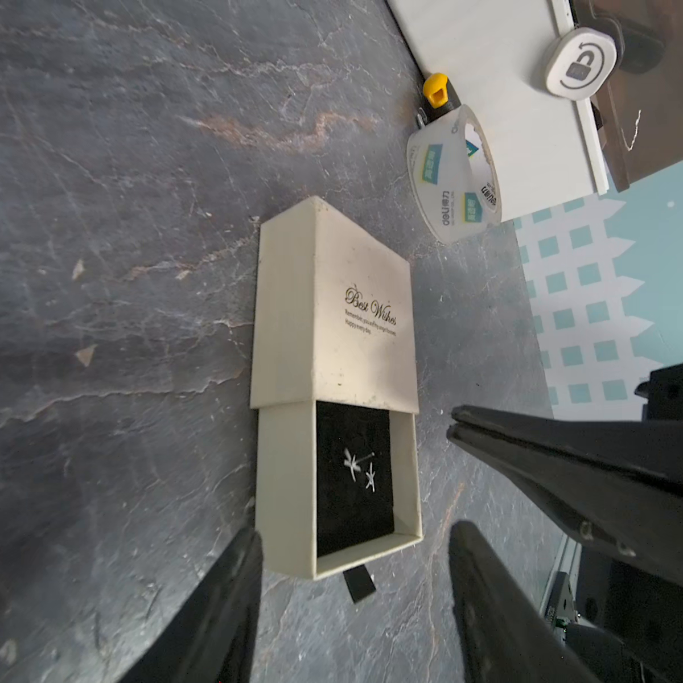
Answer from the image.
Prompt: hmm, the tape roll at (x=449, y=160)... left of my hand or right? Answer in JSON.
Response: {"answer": "right"}

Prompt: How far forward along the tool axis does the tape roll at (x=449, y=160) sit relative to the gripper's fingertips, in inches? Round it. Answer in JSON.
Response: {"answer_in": 11}

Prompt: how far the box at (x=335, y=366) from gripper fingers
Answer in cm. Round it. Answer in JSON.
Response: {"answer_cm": 6}

